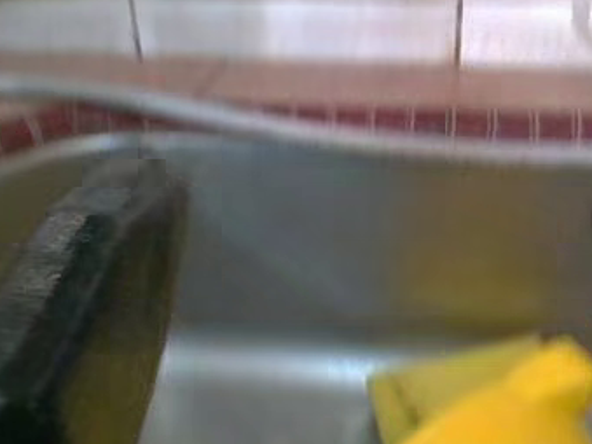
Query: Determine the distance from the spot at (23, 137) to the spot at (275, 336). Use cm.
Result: 16.7 centimeters
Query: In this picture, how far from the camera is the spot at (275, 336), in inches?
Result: 15.6 inches
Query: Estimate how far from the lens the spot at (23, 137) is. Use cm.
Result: 34.8 centimeters
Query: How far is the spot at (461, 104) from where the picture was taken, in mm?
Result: 348 millimeters
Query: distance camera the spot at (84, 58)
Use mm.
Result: 417 millimeters
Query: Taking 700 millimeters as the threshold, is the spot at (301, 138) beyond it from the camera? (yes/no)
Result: no
